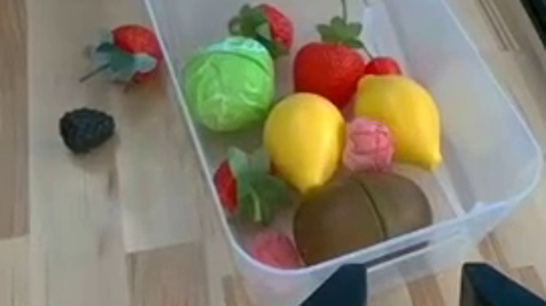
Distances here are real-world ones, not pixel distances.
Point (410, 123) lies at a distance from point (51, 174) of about 0.19 m.
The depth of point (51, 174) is 0.36 m.
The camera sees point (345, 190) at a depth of 0.31 m.
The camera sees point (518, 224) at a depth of 0.34 m.
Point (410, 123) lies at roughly 0.33 m from the camera.
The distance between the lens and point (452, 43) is 0.35 m.
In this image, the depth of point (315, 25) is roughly 0.41 m.
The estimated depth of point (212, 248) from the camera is 0.33 m.
